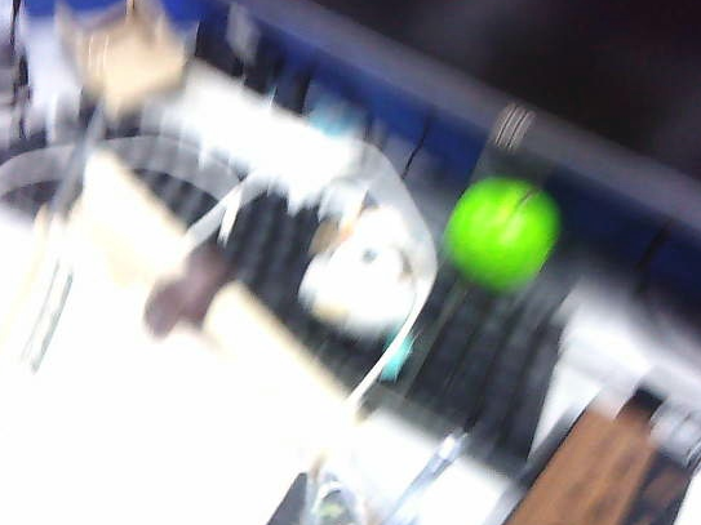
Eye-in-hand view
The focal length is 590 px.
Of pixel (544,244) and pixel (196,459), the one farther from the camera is pixel (544,244).
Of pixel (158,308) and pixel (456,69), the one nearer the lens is pixel (158,308).
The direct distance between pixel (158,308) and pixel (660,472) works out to 29.6 centimetres.
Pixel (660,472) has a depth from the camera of 33.7 centimetres.
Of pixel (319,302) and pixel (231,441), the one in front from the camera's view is pixel (231,441).
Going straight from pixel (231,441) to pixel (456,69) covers 33.0 centimetres.
